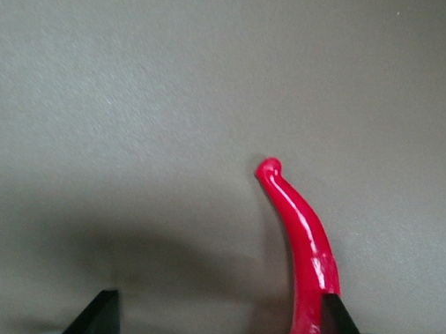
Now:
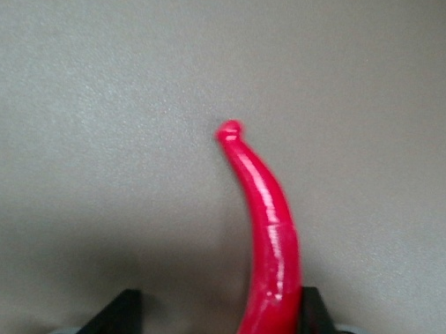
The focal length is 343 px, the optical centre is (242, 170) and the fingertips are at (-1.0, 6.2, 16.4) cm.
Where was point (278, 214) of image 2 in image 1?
[319, 246]
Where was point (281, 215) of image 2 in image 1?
[322, 247]
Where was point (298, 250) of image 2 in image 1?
[338, 279]
